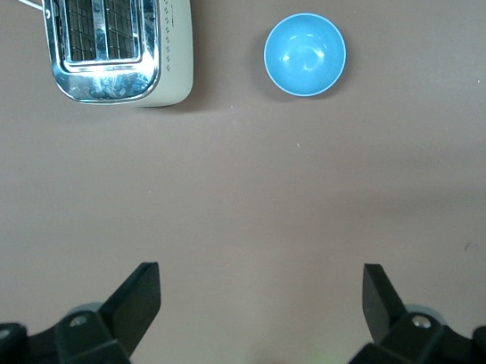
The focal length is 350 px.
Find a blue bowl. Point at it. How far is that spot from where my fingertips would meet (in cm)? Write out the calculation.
Where the fingertips would meet: pixel (261, 284), depth: about 16.4 cm
Blue bowl: pixel (304, 48), depth: about 60.1 cm
Forward = object depth - fingertip depth = 60.1 - 16.4 = 43.7 cm
Right of the fingertips: about 4.8 cm
Down from the fingertips: about -24.7 cm
Distance = sqrt(forward^2 + right^2 + down^2) = sqrt(43.7^2 + 4.8^2 + (-24.7)^2) = 50.4 cm
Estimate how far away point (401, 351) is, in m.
0.089
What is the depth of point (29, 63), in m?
0.637
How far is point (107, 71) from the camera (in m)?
0.463
